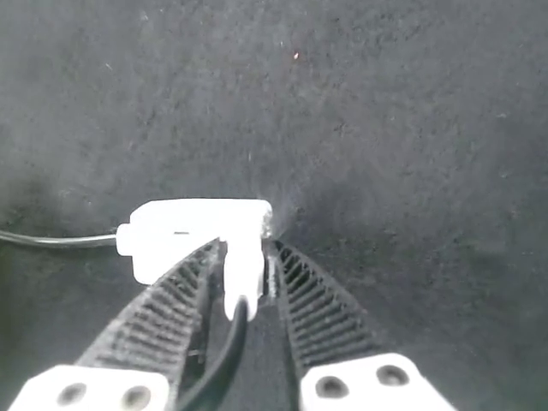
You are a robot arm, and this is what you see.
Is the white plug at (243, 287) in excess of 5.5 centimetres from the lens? Yes
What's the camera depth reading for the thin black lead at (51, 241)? Approximately 15.6 centimetres
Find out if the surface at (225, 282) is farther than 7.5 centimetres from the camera Yes
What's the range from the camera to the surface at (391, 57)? Approximately 14.1 centimetres
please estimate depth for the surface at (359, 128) Approximately 14.4 centimetres
